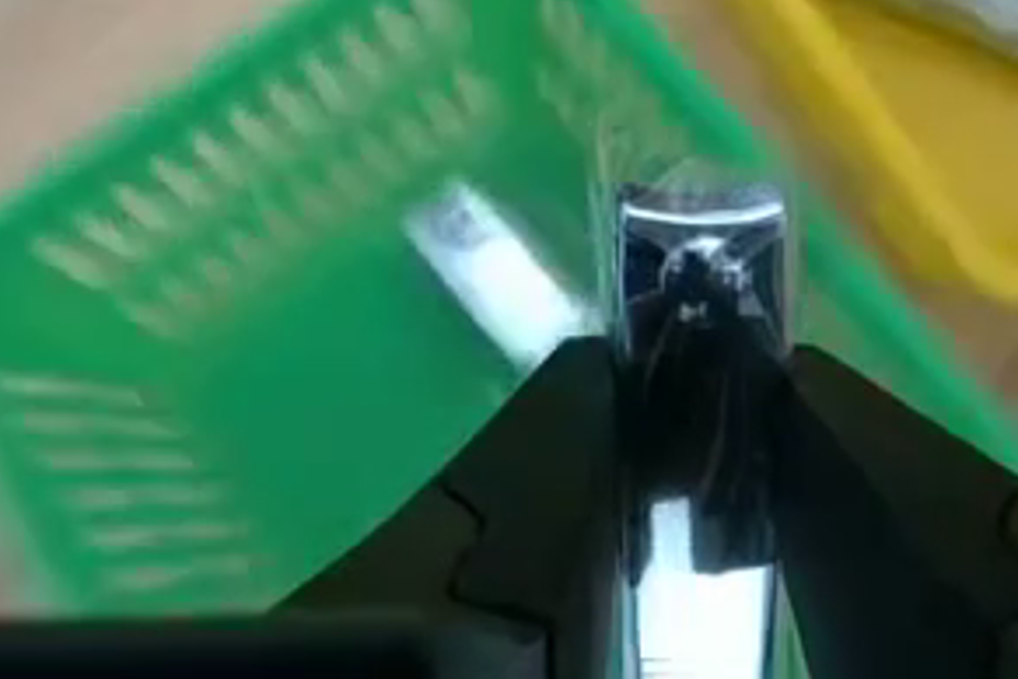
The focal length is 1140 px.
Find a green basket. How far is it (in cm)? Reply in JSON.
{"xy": [176, 316], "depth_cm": 20.0}
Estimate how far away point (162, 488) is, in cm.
17.8
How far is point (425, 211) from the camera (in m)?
0.197
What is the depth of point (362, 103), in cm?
19.0
